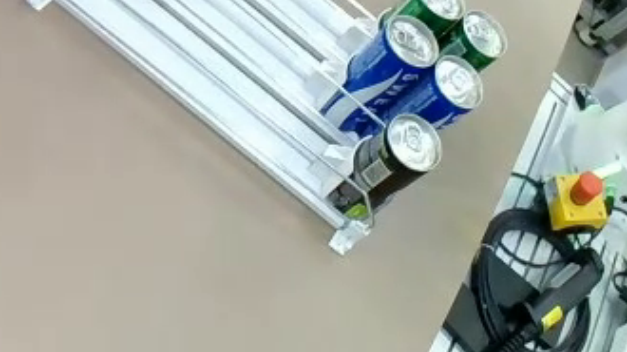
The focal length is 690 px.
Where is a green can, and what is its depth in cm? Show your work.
Position in the image: (477, 39)
Opposite edges: (456, 24), (493, 62)
Size in pixels = √((493 - 456)² + (62 - 24)²) = 53 px
Actual size ≈ 4.9 cm
Depth = focal length × actual size / size in pixels = 690 × 4.9 / 53 = 63.8 cm
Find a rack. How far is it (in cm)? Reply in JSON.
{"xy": [244, 42], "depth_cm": 65.6}
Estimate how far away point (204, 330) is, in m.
0.553
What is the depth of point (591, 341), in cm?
93.4
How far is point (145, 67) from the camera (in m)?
0.602
